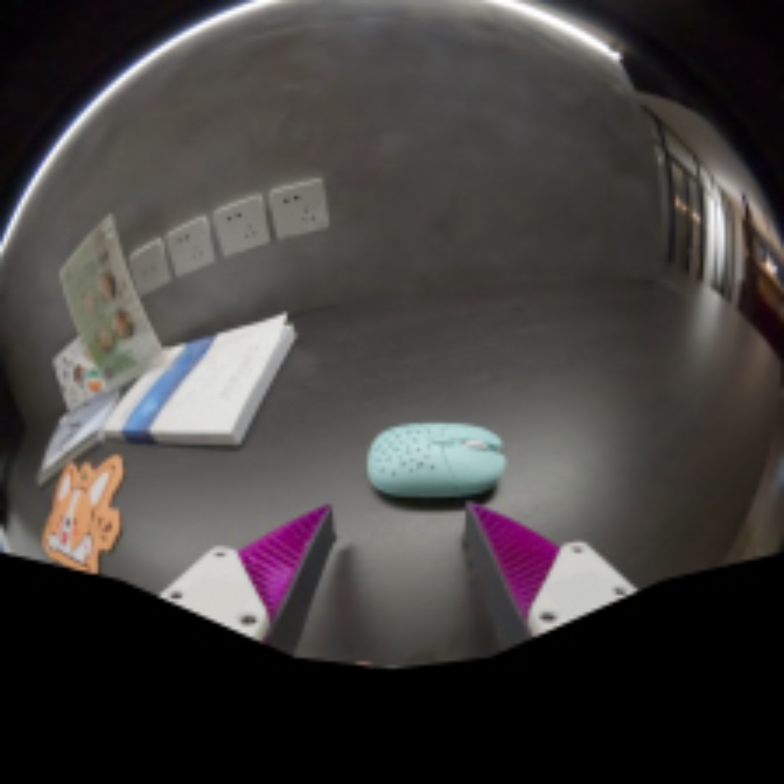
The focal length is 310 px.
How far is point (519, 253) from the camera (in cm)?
52.4
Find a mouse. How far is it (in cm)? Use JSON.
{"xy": [407, 460], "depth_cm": 21.2}
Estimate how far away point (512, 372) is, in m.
0.322
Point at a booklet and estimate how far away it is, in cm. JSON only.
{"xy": [211, 390], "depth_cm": 32.7}
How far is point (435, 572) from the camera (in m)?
0.170
